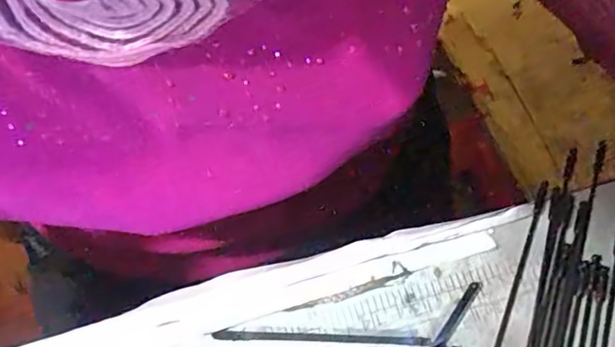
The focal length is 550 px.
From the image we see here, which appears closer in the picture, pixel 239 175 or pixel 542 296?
pixel 542 296

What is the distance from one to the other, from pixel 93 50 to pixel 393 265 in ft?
0.523

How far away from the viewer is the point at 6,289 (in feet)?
2.219

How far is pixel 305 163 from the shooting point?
27.6cm

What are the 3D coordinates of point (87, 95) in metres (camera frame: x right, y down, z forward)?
(-0.093, -0.033, 0.238)

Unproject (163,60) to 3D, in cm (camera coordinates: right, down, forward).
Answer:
(-6.1, -4.8, 23.6)

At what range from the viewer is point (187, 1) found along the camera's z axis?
21.1 cm

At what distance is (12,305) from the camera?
67.0 cm

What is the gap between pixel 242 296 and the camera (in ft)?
0.882

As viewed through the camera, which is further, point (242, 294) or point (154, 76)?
point (242, 294)

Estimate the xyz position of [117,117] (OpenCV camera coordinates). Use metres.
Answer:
(-0.084, -0.025, 0.248)

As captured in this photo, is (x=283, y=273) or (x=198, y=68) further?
(x=283, y=273)

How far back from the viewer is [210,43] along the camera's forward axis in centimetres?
23.5

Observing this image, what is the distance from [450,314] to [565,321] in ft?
0.166

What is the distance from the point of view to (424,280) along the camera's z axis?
0.852 ft

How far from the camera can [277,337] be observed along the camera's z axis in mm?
260

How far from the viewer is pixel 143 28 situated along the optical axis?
22.1 cm

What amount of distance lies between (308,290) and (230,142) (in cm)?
8.0

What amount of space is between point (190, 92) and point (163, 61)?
1.8 centimetres

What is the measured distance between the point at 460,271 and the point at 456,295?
0.012 metres
